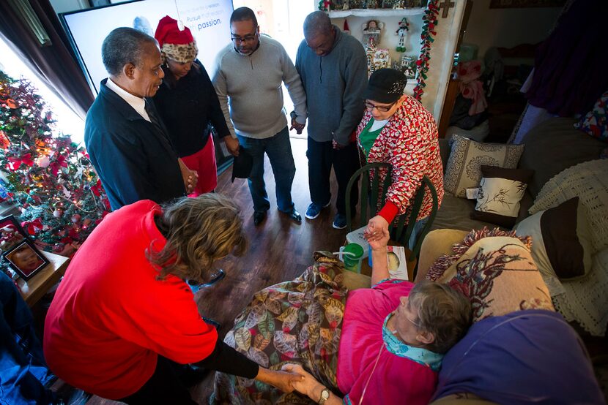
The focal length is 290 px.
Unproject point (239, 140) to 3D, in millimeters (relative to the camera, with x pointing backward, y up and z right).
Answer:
(-2357, 510, -528)

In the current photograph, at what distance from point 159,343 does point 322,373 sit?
590mm

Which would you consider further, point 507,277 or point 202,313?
point 202,313

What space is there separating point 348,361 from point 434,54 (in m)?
2.84

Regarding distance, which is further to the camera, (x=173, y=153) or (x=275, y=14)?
(x=275, y=14)

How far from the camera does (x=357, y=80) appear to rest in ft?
6.31

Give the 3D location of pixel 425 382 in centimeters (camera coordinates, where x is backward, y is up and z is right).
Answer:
(-89, -56, 38)

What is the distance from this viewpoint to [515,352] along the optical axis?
0.63 meters

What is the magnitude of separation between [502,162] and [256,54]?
198cm

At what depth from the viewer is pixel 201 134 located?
200 centimetres

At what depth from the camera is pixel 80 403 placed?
5.18 feet

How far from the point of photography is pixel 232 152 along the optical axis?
2146 mm

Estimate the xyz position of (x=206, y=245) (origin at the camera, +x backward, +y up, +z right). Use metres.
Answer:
(-0.86, -0.13, -0.29)

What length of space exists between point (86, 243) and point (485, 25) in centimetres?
531

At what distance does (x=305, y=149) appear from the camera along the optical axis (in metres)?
3.83

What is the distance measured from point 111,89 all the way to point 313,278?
1.26 m

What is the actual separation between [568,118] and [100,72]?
352 centimetres

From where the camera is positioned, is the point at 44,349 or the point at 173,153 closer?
the point at 44,349

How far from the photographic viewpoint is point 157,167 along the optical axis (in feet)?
4.91

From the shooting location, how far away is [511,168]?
84.9 inches

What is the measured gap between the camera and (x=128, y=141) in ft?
4.37

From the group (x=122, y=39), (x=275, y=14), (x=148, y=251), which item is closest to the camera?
(x=148, y=251)

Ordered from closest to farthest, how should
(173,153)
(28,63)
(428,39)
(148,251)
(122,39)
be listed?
1. (148,251)
2. (122,39)
3. (173,153)
4. (28,63)
5. (428,39)
